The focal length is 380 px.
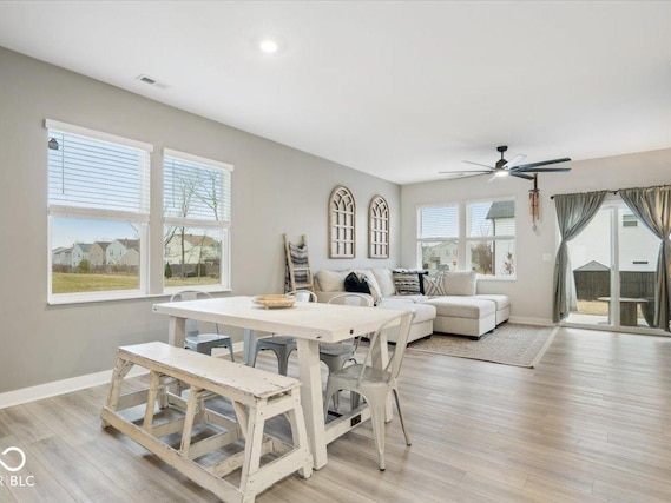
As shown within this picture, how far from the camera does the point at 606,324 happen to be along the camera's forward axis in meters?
6.06

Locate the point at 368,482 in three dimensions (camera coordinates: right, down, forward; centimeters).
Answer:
(16, 115, 190)

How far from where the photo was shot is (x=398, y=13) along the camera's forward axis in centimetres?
241

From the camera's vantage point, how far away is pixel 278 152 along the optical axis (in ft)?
16.7

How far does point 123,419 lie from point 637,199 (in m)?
6.82

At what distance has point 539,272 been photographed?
6.53 meters

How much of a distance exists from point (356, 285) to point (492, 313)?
2.14 meters

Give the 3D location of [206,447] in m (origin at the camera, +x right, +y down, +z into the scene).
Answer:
(-0.70, 1.06, 2.04)

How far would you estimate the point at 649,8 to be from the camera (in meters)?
2.41

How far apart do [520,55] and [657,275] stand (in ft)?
14.6

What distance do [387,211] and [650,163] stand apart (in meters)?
3.98

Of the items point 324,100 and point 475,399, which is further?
point 324,100

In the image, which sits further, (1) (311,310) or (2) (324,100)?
(2) (324,100)

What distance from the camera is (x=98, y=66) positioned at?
300 cm

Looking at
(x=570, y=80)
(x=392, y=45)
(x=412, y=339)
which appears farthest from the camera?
(x=412, y=339)

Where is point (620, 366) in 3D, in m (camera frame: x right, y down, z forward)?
(2.90, 1.18, 4.02)

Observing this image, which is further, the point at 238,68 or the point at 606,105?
the point at 606,105

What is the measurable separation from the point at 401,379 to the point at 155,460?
2.16 meters

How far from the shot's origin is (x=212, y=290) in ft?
13.8

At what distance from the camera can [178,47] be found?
275 centimetres

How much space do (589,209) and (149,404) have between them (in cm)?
651

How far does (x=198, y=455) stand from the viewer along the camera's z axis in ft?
6.51

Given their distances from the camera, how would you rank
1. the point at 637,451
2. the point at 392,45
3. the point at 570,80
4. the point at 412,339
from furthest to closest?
1. the point at 412,339
2. the point at 570,80
3. the point at 392,45
4. the point at 637,451
